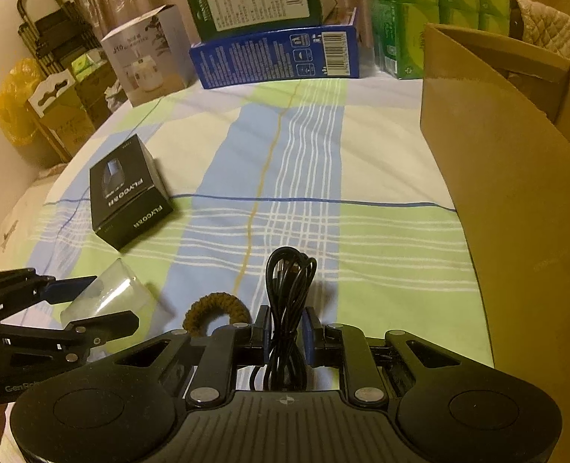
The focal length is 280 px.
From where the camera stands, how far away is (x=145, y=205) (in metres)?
0.248

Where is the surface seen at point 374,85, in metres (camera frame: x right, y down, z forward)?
(0.131, -0.219, 0.364)

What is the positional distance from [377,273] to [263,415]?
162mm

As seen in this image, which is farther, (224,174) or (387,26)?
(387,26)

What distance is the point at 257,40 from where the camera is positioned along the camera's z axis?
366 millimetres

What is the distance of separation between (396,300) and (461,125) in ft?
0.455

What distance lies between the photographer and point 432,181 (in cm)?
23.2

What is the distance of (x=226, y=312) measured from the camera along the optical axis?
7.53 inches

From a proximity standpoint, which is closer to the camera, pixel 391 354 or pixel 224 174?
pixel 391 354

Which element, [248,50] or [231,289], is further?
[248,50]

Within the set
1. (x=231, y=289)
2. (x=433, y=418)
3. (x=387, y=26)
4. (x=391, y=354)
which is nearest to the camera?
(x=433, y=418)

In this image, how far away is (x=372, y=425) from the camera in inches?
1.76

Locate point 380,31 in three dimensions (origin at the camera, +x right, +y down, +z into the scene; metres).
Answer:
(0.148, -0.319, 0.344)

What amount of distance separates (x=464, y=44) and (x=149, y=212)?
0.353 metres

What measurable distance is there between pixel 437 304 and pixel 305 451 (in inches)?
6.55

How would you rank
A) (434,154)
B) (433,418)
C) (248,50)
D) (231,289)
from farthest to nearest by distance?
(248,50), (434,154), (231,289), (433,418)

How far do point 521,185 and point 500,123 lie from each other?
0.038 metres

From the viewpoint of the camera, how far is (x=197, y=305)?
0.190 meters

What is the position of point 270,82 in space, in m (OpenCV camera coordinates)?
(-0.023, -0.248, 0.421)

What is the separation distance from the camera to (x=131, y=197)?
9.31 inches

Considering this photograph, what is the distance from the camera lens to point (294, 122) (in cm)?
32.5

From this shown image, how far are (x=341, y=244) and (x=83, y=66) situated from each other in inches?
60.87

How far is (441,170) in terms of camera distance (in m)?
0.233
